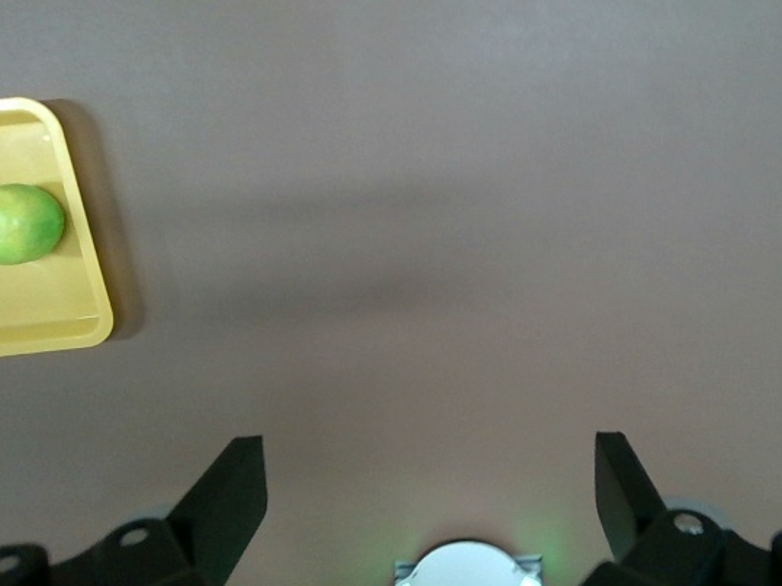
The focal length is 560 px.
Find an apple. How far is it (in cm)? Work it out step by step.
Position in the image: (26, 224)
Opposite edges: (33, 186), (33, 260)
Apparent size = 260 − 186 = 74 px
True size ≈ 7.4 cm
Depth = focal length × true size ÷ apparent size = 560 × 7.4 ÷ 74 = 56.0 cm
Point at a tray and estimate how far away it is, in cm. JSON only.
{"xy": [57, 316], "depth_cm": 61.6}
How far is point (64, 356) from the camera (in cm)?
63.3
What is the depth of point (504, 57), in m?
0.552
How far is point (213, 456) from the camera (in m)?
0.665
